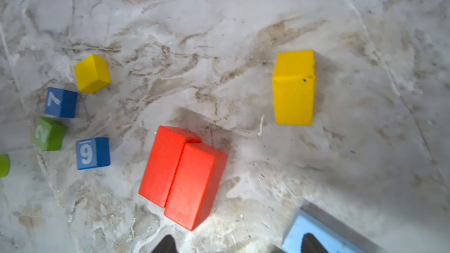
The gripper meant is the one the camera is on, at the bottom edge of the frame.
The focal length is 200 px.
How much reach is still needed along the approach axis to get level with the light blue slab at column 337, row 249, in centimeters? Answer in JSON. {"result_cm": 2.7}
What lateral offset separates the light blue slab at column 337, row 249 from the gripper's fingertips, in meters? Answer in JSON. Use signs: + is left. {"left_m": -0.071}
